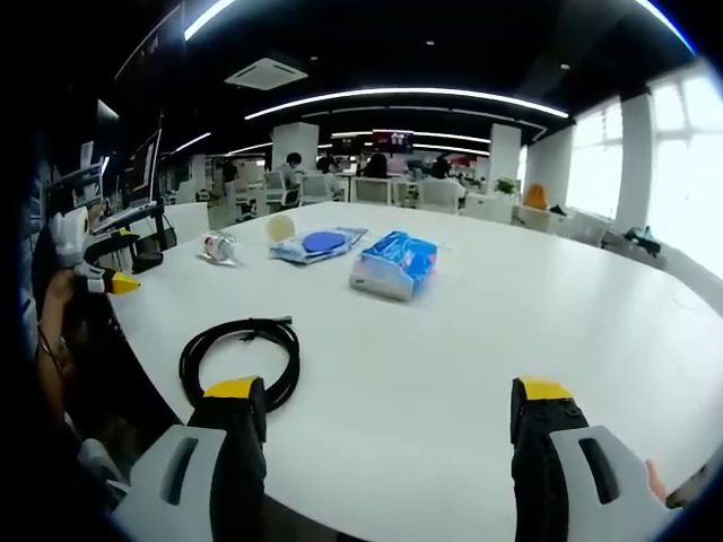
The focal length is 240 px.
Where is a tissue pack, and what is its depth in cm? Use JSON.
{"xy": [394, 264], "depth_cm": 32.8}
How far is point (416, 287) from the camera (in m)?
0.35
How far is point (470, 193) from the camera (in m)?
2.99
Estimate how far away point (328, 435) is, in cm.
14.3
